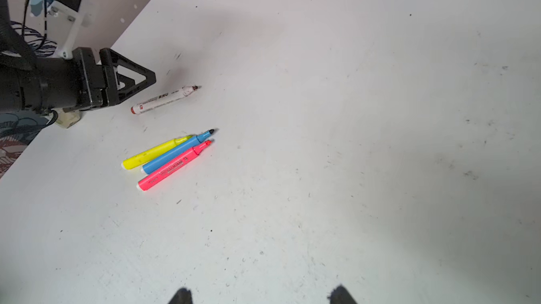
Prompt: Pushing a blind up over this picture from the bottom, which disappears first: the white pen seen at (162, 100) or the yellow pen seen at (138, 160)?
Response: The yellow pen.

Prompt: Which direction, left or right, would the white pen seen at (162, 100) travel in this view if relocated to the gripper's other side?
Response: Right.

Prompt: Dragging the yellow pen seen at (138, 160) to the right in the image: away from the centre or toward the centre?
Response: Toward the centre.

